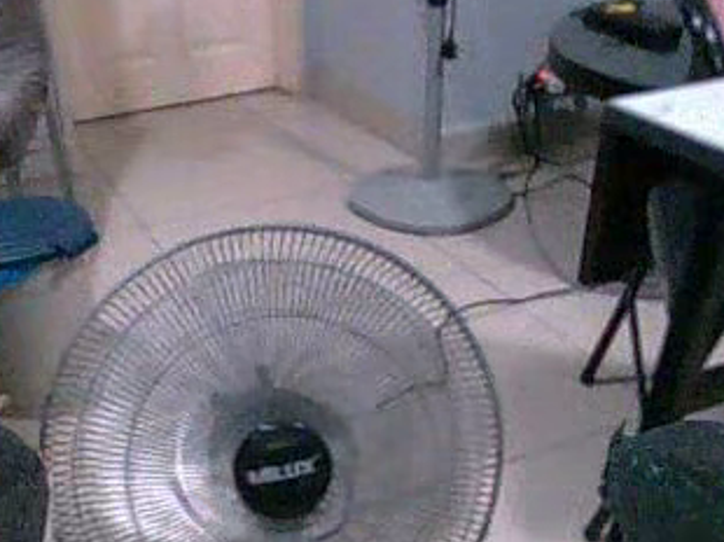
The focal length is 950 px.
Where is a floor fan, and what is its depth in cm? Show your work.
Location: (269, 445)
Opposite edges: (59, 540), (500, 435)
Apparent span = √((500 − 59)² + (540 − 435)²) = 453 px
Actual span ≈ 43.8 cm
Distance = focal length × actual span / apparent span = 950 × 43.8 / 453 = 91.9 cm
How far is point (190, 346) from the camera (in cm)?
92.7
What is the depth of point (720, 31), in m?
0.92
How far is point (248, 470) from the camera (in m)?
0.84
